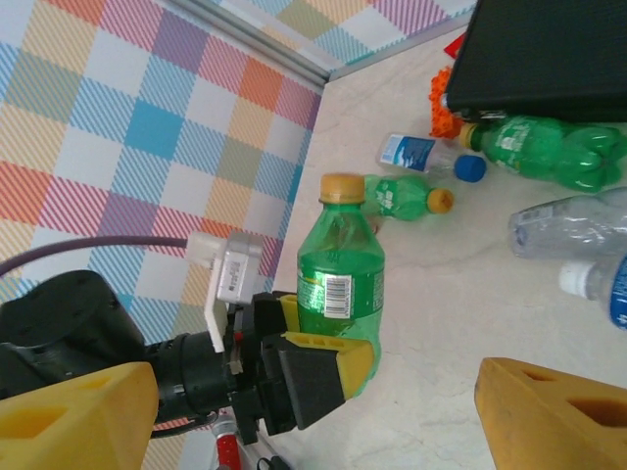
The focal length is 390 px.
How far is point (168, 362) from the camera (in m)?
0.260
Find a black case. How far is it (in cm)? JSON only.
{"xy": [536, 58], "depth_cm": 37.0}
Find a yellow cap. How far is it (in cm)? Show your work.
Pixel: (340, 188)
Opposite edges: (320, 188), (364, 188)
Apparent size = 364 − 320 = 44 px
True size ≈ 2.9 cm
Depth = focal length × true size ÷ apparent size = 390 × 2.9 ÷ 44 = 25.7 cm
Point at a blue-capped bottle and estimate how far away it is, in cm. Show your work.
Pixel: (436, 157)
Opposite edges: (429, 178), (434, 139)
Apparent size = √((434 − 429)² + (178 − 139)²) = 39 px
True size ≈ 4.8 cm
Depth = focal length × true size ÷ apparent size = 390 × 4.8 ÷ 39 = 48.0 cm
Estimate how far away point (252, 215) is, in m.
0.828
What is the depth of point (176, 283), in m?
0.749
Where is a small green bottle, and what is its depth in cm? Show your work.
Pixel: (340, 254)
Opposite edges: (338, 335), (344, 173)
Apparent size = √((344 − 338)² + (335 − 173)²) = 162 px
True size ≈ 10.8 cm
Depth = focal length × true size ÷ apparent size = 390 × 10.8 ÷ 162 = 26.0 cm
